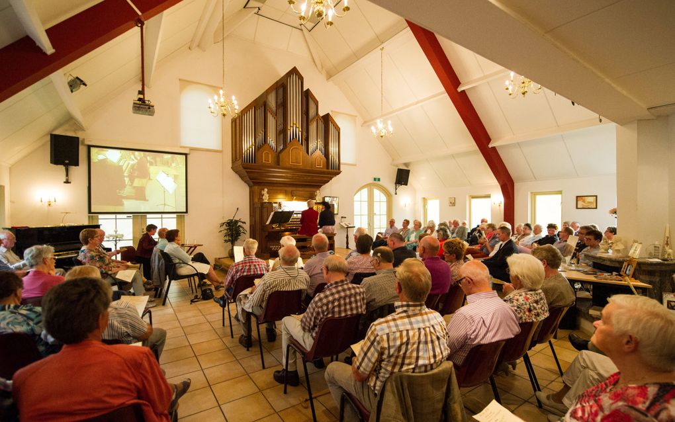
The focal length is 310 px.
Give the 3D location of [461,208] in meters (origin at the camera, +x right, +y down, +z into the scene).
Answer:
(4.40, -0.11, 11.03)

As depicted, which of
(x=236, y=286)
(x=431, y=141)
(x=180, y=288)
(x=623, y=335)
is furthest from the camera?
(x=431, y=141)

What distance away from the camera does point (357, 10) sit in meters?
8.19

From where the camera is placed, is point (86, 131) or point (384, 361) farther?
point (86, 131)

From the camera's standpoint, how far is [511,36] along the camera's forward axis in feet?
7.20

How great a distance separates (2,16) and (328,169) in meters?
7.13

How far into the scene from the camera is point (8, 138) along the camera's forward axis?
4.70 m

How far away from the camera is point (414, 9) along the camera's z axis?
1.91 metres

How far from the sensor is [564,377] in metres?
2.29

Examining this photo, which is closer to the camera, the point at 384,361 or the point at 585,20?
the point at 384,361

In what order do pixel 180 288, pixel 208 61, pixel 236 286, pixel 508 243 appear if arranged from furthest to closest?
pixel 208 61, pixel 180 288, pixel 508 243, pixel 236 286

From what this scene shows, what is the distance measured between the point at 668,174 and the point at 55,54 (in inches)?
289

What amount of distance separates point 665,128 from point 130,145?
963 cm

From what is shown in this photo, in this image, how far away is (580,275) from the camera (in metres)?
3.90

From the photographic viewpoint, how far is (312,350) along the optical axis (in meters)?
2.26

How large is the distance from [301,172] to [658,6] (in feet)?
24.4

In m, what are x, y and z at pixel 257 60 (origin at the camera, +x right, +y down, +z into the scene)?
(-2.36, -4.41, 9.11)

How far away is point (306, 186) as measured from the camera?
9.23 metres

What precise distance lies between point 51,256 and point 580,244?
7469mm

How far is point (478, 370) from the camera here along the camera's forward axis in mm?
1978

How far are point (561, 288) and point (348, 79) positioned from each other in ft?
30.2

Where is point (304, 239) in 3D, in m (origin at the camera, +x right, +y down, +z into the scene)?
(-0.91, 0.76, 8.42)

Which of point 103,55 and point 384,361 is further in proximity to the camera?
point 103,55
